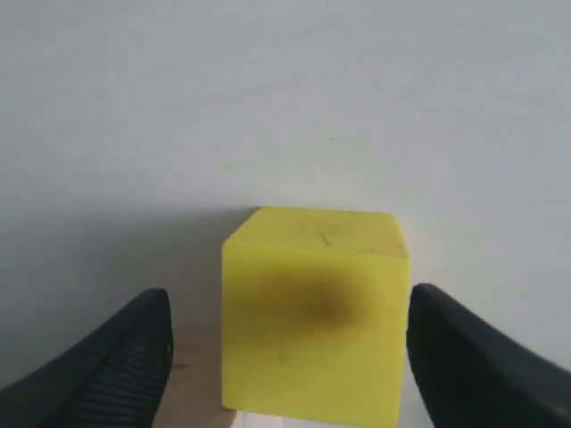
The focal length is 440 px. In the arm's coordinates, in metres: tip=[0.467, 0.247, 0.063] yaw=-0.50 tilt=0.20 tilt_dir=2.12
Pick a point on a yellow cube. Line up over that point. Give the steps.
Yellow cube: pixel (316, 278)
Going straight down, the gripper lands at: (300, 284)
Error right in the image ≈ 0.005 m
Error up in the image ≈ 0.003 m
Image right, in the arm's axes = (cos(yaw), sin(yaw)) = (cos(-0.50), sin(-0.50)) = (0.878, -0.479)
Image up, in the arm's axes = (-sin(yaw), cos(yaw)) = (0.479, 0.878)
Move = error right * image right + error up * image up = 0.005 * (0.878, -0.479) + 0.003 * (0.479, 0.878) = (0.006, 0.000) m
New position = tip + move = (0.467, 0.247) + (0.006, 0.000) = (0.473, 0.247) m
Distance to move = sqrt(0.006^2 + 0.000^2) = 0.006 m
Lined up to begin with (within 0.02 m)? 0.006 < 0.02, so yes
